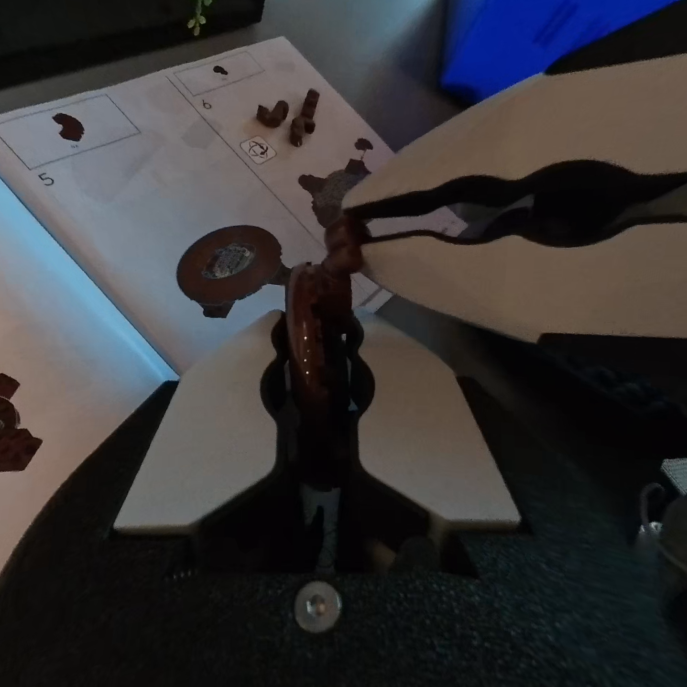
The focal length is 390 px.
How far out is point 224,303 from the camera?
0.173 metres

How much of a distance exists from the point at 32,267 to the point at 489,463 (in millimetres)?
170

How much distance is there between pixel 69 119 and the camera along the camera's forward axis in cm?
17.2

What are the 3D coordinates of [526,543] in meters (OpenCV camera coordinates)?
(0.028, 0.031, 0.063)

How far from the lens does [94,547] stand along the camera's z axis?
0.191 feet

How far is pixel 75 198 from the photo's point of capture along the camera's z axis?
16.1 cm

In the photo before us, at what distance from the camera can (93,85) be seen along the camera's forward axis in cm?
18.4

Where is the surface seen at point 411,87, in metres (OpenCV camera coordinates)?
(0.049, -0.191, 0.289)

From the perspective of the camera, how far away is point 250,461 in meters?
0.073

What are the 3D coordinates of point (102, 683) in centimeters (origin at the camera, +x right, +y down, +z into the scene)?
(-2.8, 3.9, 4.2)

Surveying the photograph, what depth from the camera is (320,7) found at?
27.9cm

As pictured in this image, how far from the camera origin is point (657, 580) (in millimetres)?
165

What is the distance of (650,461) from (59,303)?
32.5cm

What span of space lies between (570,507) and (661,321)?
0.054m

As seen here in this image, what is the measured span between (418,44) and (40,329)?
34.2cm

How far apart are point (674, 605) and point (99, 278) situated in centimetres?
25.5

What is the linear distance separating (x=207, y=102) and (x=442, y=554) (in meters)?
0.240

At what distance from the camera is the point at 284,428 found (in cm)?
16.0
